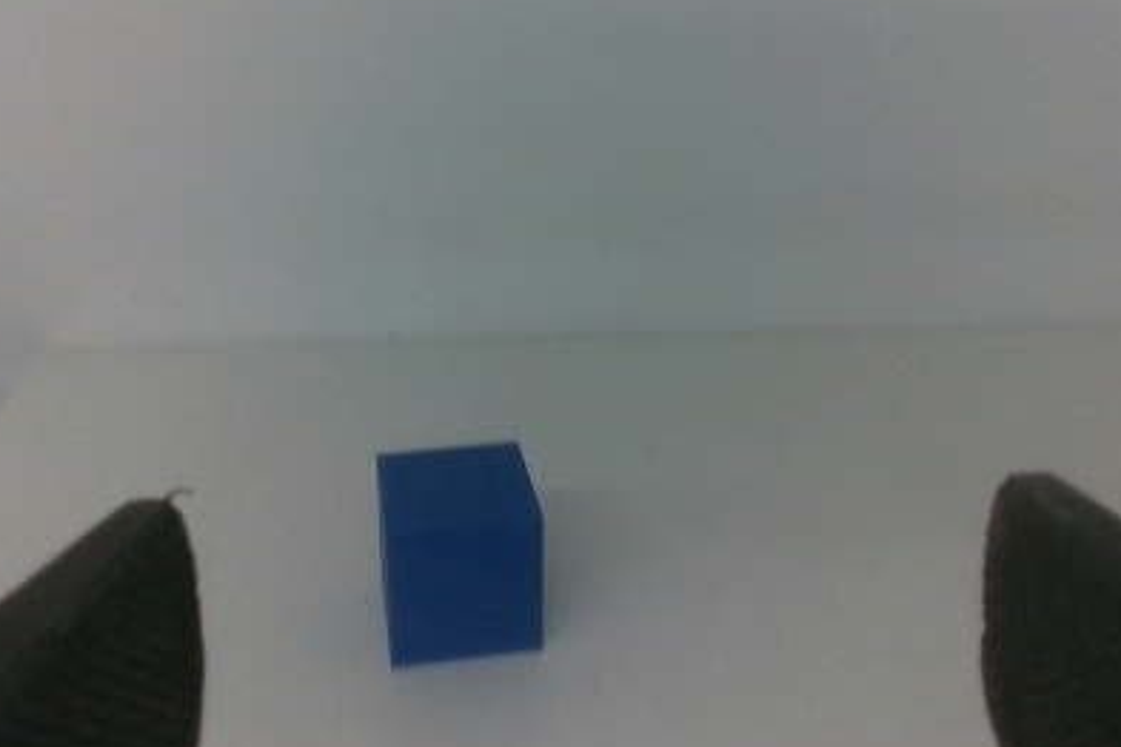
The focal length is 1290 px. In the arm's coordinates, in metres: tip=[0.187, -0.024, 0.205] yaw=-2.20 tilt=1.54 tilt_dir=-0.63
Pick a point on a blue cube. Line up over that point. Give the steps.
Blue cube: at (454, 494)
Where the gripper would land: below the picture
Error right in the picture ≈ -0.028 m
Error up in the picture ≈ 0.261 m
Picture right, in the arm's axes = (cos(yaw), sin(yaw)) = (cos(-2.20), sin(-2.20)) = (-0.589, -0.808)
Picture up, in the arm's axes = (-sin(yaw), cos(yaw)) = (0.808, -0.589)
Move = error right * picture right + error up * picture up = -0.028 * (-0.589, -0.808) + 0.261 * (0.808, -0.589) = (0.227, -0.131) m
Goal = tip + move = (0.187, -0.024) + (0.227, -0.131) = (0.414, -0.155) m
Distance to move = sqrt(0.227^2 + (-0.131)^2) = 0.262 m
Lined up to begin with (within 0.02 m)? 0.262 >= 0.02, so no
